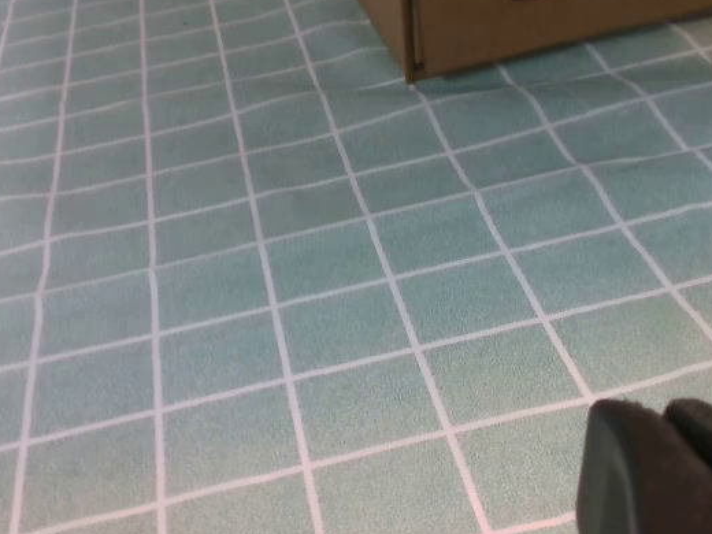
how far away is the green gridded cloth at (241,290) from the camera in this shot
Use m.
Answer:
The depth is 0.333m.
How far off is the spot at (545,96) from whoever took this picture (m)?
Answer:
Depth: 0.414m.
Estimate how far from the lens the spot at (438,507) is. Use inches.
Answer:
Its depth is about 9.8in.
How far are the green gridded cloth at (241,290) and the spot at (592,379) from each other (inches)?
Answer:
The distance is about 5.5in.
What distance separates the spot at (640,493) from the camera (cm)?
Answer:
Looks like 9.1cm.
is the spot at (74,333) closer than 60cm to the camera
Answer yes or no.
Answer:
yes
